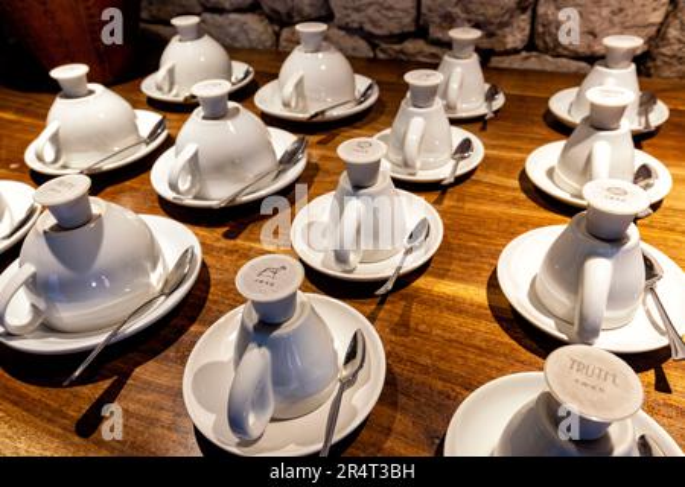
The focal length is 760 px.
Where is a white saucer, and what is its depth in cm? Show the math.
Pixel: (279, 432)
Opposite edges: (184, 401), (384, 370)
Size in pixels = sqrt((384 - 184)^2 + (401 - 370)^2) = 202 px
True size: about 12.9 cm
Distance from the camera = focal length * true size / size in pixels = 760 * 12.9 / 202 = 48.5 cm
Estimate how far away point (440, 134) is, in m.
0.709
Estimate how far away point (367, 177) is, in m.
0.580
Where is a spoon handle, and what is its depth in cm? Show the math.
Pixel: (111, 337)
Opposite edges: (63, 384), (163, 296)
Size in pixels = sqrt((163 - 63)^2 + (384 - 296)^2) = 133 px
True size: about 9.8 cm
Distance from the camera = focal length * true size / size in pixels = 760 * 9.8 / 133 = 56.0 cm
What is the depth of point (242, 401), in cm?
43.7
